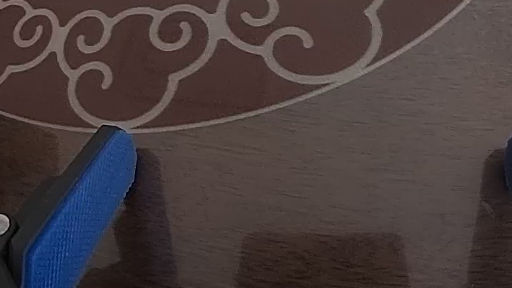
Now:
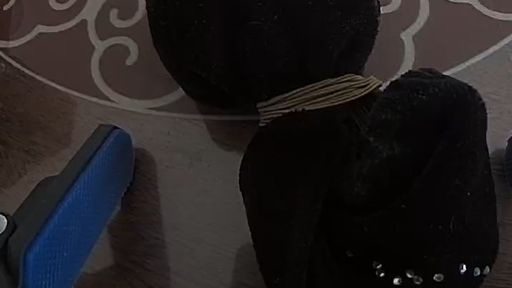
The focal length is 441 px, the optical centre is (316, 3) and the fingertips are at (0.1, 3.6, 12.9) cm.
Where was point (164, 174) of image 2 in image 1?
[164, 184]
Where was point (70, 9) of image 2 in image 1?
[36, 44]
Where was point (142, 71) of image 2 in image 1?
[119, 92]
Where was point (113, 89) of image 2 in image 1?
[94, 115]
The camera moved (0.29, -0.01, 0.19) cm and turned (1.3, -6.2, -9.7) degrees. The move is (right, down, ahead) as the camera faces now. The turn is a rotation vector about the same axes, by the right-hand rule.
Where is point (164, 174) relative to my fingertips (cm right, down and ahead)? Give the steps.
In image 1: (164, 184)
Lens distortion: too large to triangulate
Depth ~ 11.0 cm
Right of the camera ~ -4.2 cm
Down from the camera ~ 4.7 cm
From the fingertips = (right, down, depth) - fingertips = (-4.2, 4.7, 11.0) - (0.1, 3.6, 12.9) = (-4.3, 1.1, -1.9) cm
Between the fingers? maybe
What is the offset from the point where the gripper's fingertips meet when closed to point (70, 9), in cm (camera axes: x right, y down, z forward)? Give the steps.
In image 1: (36, 44)
Lens distortion: too large to triangulate
Depth ~ 14.2 cm
Right of the camera ~ -8.9 cm
Down from the camera ~ 0.2 cm
From the fingertips = (right, down, depth) - fingertips = (-8.9, 0.2, 14.2) - (0.1, 3.6, 12.9) = (-9.0, -3.4, 1.3) cm
Between the fingers? no
